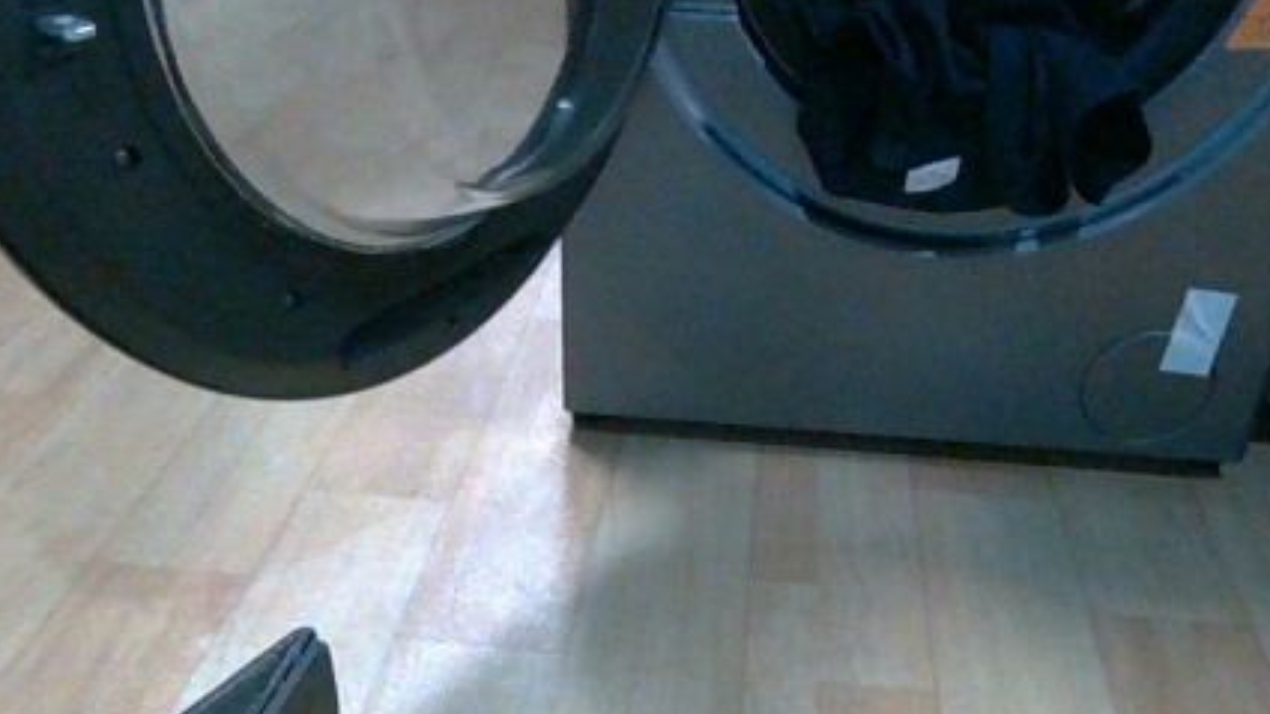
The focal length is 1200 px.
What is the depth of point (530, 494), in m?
1.02
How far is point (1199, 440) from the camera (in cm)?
109.5
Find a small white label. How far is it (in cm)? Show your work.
Location: (1202, 330)
Edges: (1184, 376), (1213, 294)
Size in the image = √((1213 - 1184)² + (376 - 294)²) = 87 px
Real size ≈ 7.7 cm
Distance from the camera = focal length · real size / size in the image = 1200 · 7.7 / 87 = 106.2 cm
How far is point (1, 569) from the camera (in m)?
0.90
